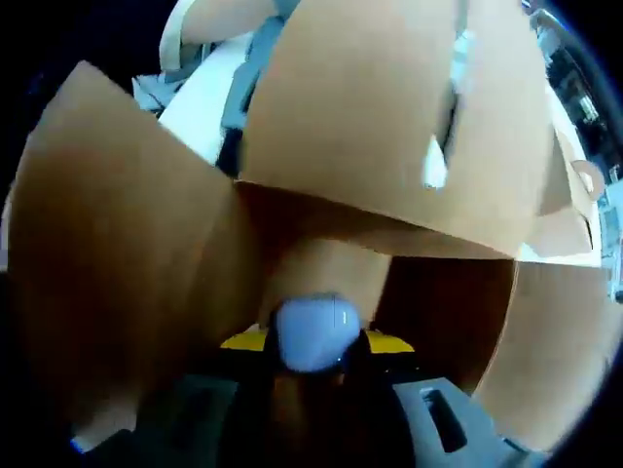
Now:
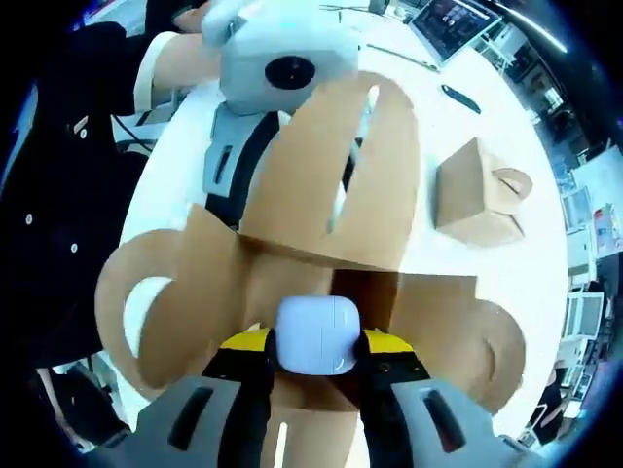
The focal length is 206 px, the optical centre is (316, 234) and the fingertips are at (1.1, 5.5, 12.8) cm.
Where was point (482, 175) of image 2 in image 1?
[564, 164]
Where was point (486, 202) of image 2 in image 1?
[571, 196]
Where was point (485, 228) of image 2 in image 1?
[567, 229]
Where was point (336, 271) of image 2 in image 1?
[395, 260]
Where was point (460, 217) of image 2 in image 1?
[548, 211]
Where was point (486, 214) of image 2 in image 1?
[572, 211]
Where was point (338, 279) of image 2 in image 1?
[395, 271]
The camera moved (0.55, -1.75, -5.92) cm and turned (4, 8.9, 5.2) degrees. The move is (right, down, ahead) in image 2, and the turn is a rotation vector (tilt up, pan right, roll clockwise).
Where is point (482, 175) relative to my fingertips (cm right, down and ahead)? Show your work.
Same point in image 1: (564, 164)
Lens distortion: too large to triangulate
Depth by eye: about 14.8 cm
Right of the camera: about 16.4 cm
Down from the camera: about -5.8 cm
From the fingertips = (right, down, depth) - fingertips = (16.4, -5.8, 14.8) - (1.1, 5.5, 12.8) = (15.3, -11.3, 2.0) cm
Would closing now pinch that exact spot? no
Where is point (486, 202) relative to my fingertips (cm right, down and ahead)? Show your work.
Same point in image 1: (571, 196)
Lens distortion: too large to triangulate
Depth by eye: about 13.9 cm
Right of the camera: about 15.6 cm
Down from the camera: about -3.0 cm
From the fingertips = (right, down, depth) - fingertips = (15.6, -3.0, 13.9) - (1.1, 5.5, 12.8) = (14.5, -8.5, 1.1) cm
Would closing now pinch that exact spot? no
